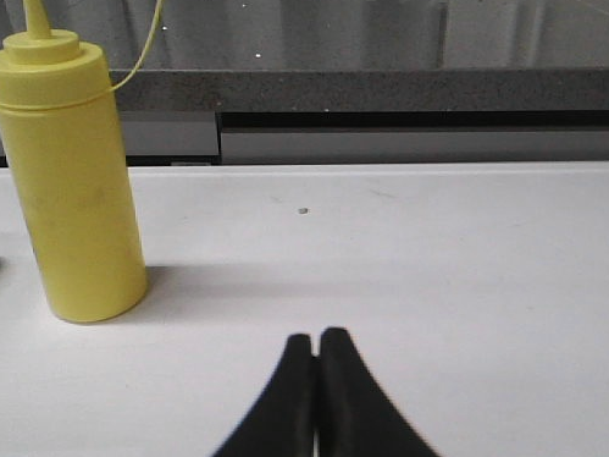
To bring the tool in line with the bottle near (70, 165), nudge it left.
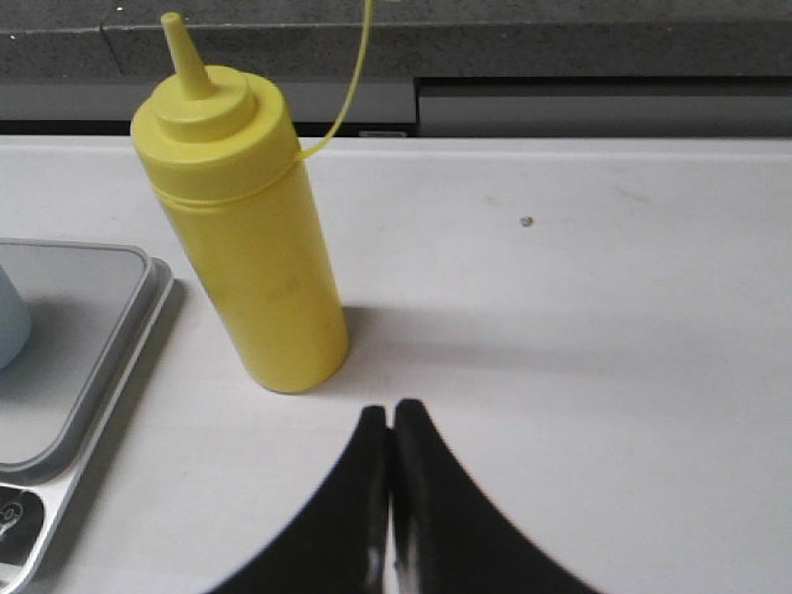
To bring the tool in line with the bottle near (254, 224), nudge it left.
